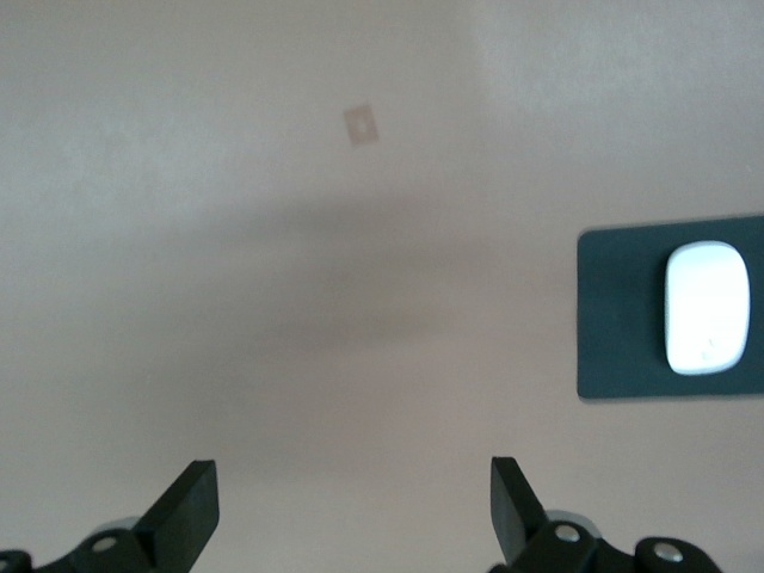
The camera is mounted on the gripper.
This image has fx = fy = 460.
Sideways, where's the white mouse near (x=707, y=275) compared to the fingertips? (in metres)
Right: 0.265 m.
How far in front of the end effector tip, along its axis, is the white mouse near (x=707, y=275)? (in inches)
~8.1 in.
